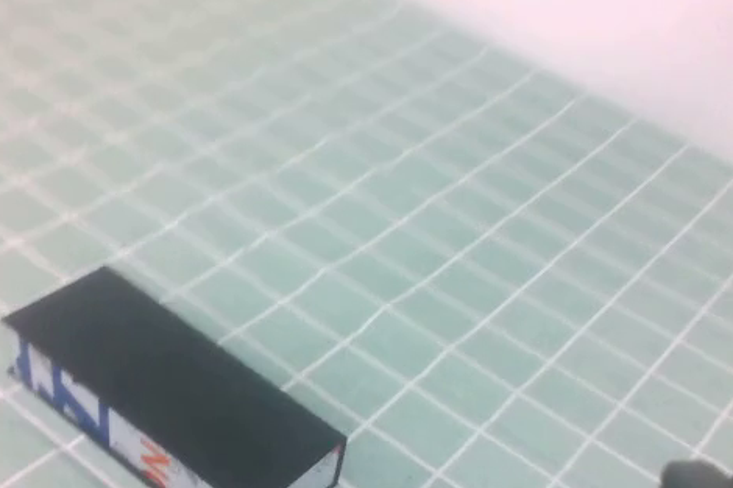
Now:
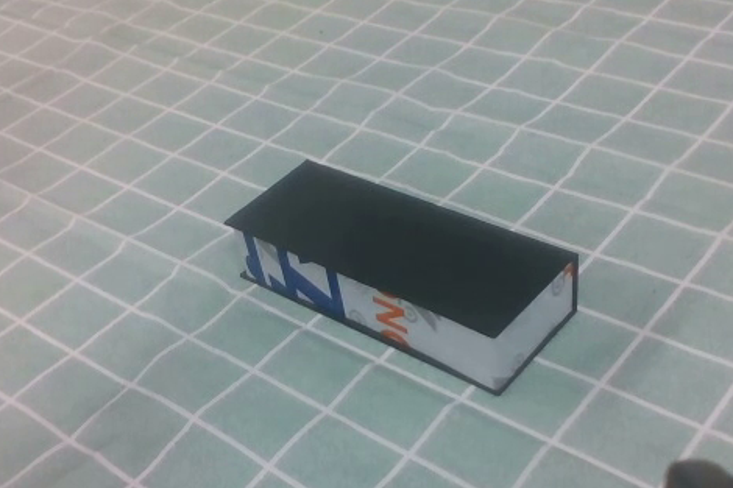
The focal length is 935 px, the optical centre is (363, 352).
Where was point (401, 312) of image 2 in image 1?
[166, 461]
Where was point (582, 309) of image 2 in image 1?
[342, 482]
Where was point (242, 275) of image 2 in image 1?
[9, 370]
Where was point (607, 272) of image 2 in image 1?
[373, 446]
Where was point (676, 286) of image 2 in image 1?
[430, 475]
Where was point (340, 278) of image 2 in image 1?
[111, 411]
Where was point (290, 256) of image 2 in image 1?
[64, 374]
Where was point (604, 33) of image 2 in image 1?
[421, 184]
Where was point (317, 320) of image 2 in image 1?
[78, 442]
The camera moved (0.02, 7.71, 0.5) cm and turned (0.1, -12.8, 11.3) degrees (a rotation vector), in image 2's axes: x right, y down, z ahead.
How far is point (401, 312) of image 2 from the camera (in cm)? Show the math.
Same point in image 1: (166, 461)
Lens distortion: small
Corrected for the turn = (166, 461) rotated by (-0.1, 12.8, -11.3) degrees = (401, 476)
Parallax in y = 476 − 312 = 164 px
Pixels from centre = 476 − 352 = 124 px
Depth = (focal length × move down − pixels from centre × move ahead) / parallax = (935 × 7.71 − 124 × 0.5) / 164 = (7208.85 − 62) / 164 = 7146.85 / 164 = 43.6 cm
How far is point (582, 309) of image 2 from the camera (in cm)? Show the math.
Same point in image 1: (342, 482)
Lens distortion: small
Corrected for the turn = (342, 482) rotated by (-0.1, 12.8, -11.3) degrees = (579, 467)
Parallax in y = 467 − 309 = 158 px
Pixels from centre = 467 − 352 = 115 px
Depth = (focal length × move down − pixels from centre × move ahead) / parallax = (935 × 7.71 − 115 × 0.5) / 158 = (7208.85 − 57.5) / 158 = 7151.35 / 158 = 45.3 cm
